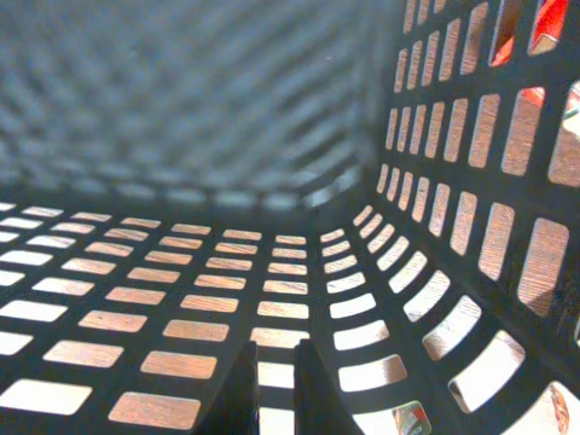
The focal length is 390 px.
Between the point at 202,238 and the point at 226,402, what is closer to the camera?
the point at 226,402

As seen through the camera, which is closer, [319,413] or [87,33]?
[319,413]

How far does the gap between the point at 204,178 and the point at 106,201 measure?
79 mm

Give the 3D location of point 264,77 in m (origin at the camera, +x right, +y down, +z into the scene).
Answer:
(-0.018, -0.097, 0.272)

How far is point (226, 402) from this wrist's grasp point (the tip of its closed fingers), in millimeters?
31

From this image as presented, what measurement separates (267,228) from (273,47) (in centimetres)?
12.8

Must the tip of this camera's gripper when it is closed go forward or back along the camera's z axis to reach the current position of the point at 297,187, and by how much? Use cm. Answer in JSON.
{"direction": "forward", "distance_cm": 19.3}

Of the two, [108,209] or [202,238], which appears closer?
[202,238]

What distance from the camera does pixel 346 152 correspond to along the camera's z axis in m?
0.281

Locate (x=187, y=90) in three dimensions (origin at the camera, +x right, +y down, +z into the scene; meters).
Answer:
(-0.073, -0.091, 0.276)

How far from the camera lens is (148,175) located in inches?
11.45

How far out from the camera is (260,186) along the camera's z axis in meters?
0.289

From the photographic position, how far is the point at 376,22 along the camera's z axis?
0.260 meters

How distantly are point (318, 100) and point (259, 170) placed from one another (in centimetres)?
6.5

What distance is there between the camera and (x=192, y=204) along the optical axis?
11.57 inches

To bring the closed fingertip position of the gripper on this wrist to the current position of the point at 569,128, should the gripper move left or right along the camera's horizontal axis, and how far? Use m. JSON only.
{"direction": "right", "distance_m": 0.204}

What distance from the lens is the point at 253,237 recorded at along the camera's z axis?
288 mm

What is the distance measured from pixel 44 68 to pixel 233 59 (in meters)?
0.139

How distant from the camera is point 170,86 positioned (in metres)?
0.277

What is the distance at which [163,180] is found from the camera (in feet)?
0.955

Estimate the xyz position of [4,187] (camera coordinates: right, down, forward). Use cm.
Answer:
(-22.2, -2.3, 29.7)

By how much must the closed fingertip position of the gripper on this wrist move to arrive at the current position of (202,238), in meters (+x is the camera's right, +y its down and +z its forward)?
(-0.059, -0.020, 0.178)

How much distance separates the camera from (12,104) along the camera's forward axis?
283 millimetres

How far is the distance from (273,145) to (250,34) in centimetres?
7.7

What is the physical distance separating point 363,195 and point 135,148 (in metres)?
0.170
